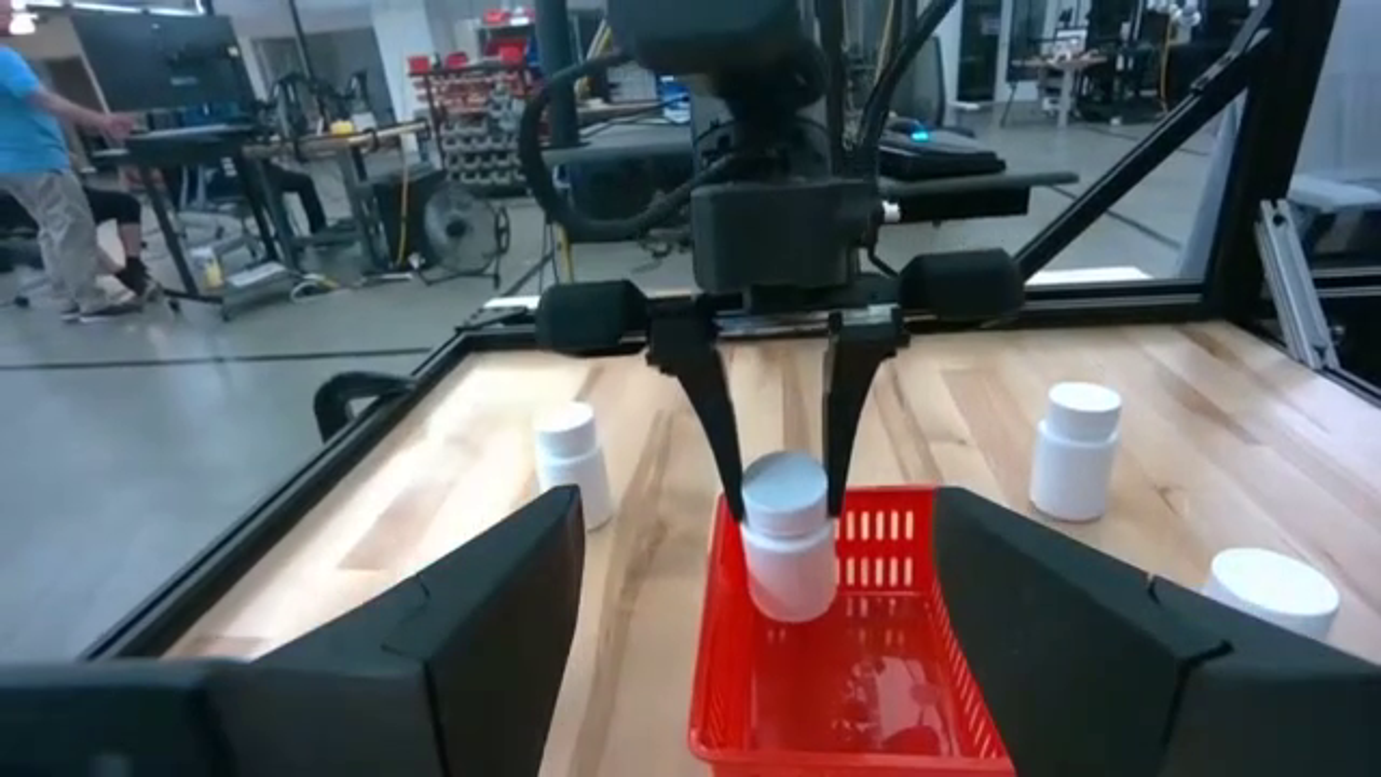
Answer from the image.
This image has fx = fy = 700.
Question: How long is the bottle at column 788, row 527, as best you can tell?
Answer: approximately 0.072 metres

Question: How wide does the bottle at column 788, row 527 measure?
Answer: approximately 0.037 metres

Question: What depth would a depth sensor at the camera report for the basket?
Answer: approximately 0.295 metres

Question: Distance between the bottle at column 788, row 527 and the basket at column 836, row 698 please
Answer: approximately 0.082 metres

